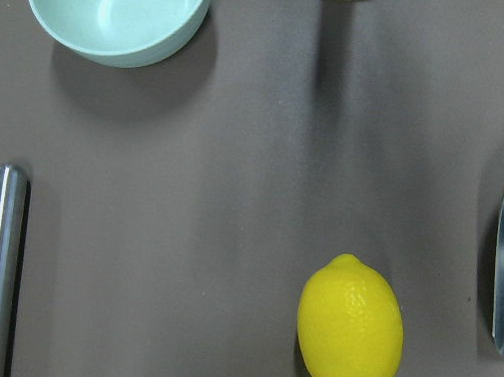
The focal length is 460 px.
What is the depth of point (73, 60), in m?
0.375
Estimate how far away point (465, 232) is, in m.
0.327
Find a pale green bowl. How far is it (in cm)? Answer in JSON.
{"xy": [120, 31], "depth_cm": 36.9}
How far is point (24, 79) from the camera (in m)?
0.376
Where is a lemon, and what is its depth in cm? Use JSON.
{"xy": [348, 322], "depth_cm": 26.4}
